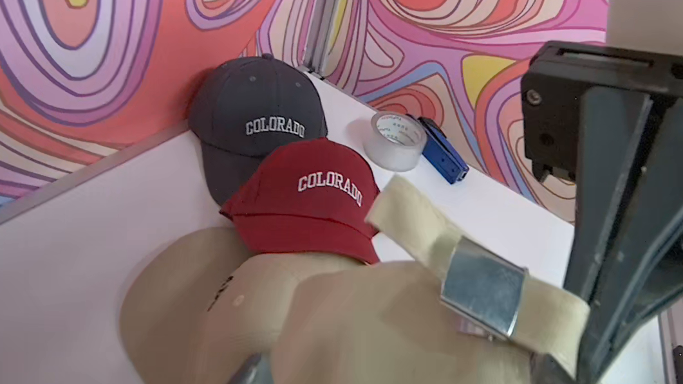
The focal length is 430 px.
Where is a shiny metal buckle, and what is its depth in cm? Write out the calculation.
Location: (483, 296)
Edge pixels: (448, 268), (519, 307)
Size in the image = √((519 − 448)² + (307 − 268)²) = 81 px
Actual size ≈ 2.0 cm
Depth = focal length × actual size ÷ size in the image = 430 × 2.0 ÷ 81 = 10.6 cm
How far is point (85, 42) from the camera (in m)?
0.473
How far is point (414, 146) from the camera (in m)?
0.699
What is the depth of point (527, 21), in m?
0.725
